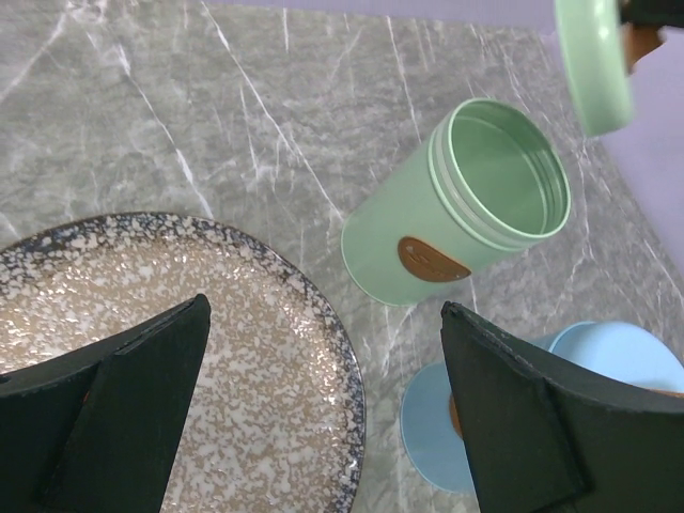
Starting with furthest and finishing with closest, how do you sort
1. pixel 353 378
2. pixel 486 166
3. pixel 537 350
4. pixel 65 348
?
1. pixel 486 166
2. pixel 353 378
3. pixel 65 348
4. pixel 537 350

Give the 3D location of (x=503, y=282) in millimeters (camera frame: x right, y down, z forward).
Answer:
(177, 25, 451)

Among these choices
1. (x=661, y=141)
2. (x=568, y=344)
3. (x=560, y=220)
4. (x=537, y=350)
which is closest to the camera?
(x=537, y=350)

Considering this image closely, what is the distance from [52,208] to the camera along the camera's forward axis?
28.9 centimetres

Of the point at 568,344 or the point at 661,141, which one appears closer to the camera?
the point at 568,344

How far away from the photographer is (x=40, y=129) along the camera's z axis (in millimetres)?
304

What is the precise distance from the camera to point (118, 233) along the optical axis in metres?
0.286

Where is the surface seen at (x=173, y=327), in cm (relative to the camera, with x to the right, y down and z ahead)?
(-4.7, 1.9, 11.8)

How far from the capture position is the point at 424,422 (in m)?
0.313

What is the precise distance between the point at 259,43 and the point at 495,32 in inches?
16.24

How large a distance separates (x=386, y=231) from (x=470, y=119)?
10.0cm

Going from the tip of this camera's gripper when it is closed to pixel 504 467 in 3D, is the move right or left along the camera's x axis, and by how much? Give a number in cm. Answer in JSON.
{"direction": "right", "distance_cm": 4.2}

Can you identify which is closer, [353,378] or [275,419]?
[275,419]

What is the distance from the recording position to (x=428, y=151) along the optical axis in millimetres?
272

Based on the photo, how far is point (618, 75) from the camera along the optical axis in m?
0.205

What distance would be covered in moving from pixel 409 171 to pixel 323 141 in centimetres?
15.1

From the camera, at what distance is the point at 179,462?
0.259 metres

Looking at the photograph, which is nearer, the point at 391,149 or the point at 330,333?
the point at 330,333

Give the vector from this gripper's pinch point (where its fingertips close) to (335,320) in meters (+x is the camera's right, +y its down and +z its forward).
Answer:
(0.002, 0.029, 0.174)

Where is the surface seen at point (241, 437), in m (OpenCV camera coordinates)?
(-0.067, 0.120, 0.279)

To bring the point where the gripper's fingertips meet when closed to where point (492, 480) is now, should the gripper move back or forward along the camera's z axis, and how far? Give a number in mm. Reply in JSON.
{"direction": "back", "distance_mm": 51}

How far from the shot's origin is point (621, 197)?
62.4cm

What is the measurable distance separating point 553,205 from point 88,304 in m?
0.323

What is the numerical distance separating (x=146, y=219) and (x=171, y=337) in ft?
0.669

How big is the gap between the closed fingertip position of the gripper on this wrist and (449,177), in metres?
0.141

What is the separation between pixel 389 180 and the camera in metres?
0.324

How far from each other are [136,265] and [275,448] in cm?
15.9
